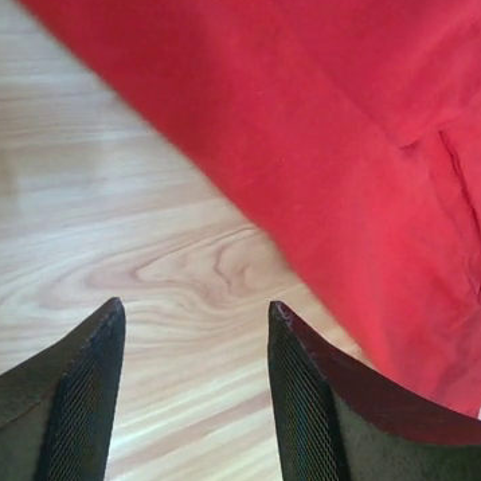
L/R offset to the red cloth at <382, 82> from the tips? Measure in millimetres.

right 79

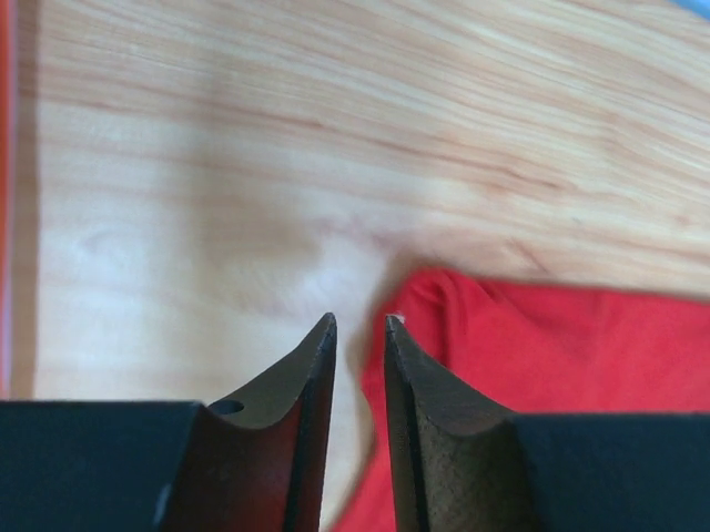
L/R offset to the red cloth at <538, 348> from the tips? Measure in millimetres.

right 95

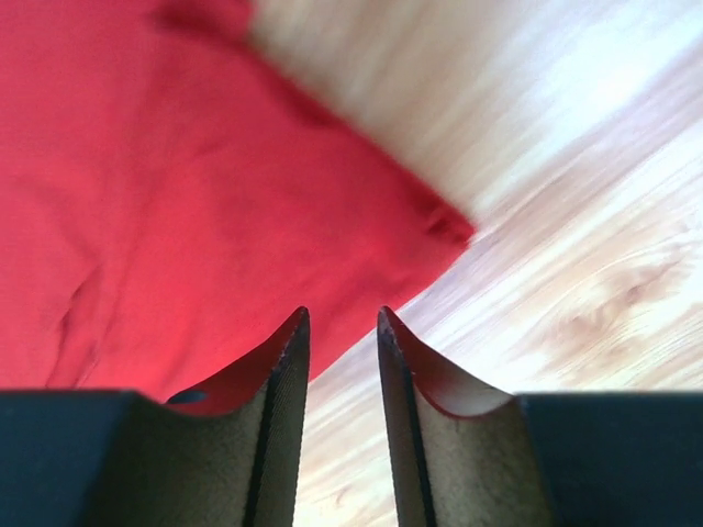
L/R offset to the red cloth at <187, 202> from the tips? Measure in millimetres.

left 63

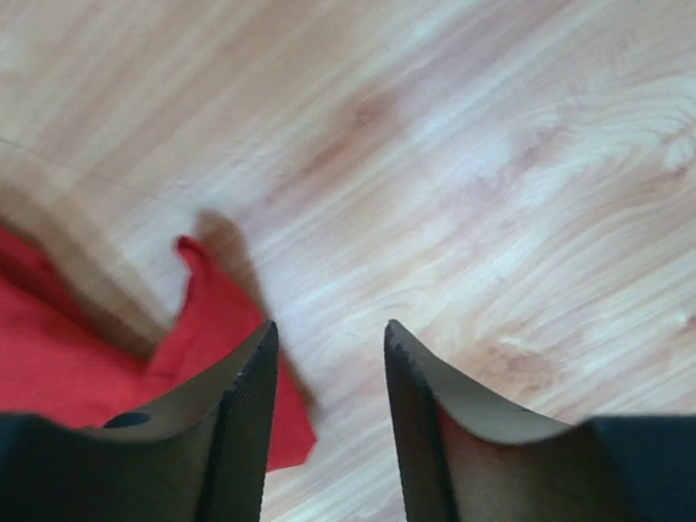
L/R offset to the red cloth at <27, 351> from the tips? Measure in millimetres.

left 139

